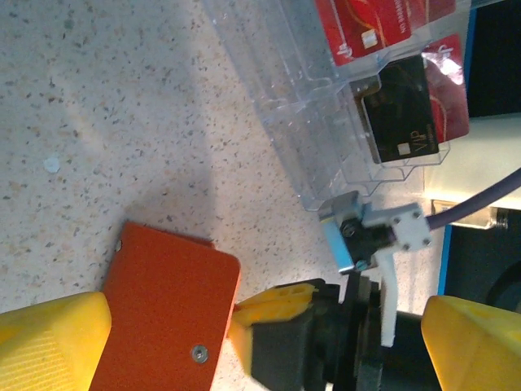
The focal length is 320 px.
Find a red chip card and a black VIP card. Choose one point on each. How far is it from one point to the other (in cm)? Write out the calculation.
Red chip card: at (442, 56), depth ≈ 23.4 cm
Black VIP card: at (399, 112), depth ≈ 25.3 cm
Offset in the image plane ≈ 4.4 cm
Depth offset = 25.3 - 23.4 = 1.9 cm
Distance = √(offset in the image plane² + depth offset²) = √(4.4² + 1.9²) = 4.8 cm
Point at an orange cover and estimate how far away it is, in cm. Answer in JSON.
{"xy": [171, 288], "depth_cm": 16.8}
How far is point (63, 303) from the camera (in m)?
0.081
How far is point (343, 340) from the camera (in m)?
0.171
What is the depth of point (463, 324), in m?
0.075
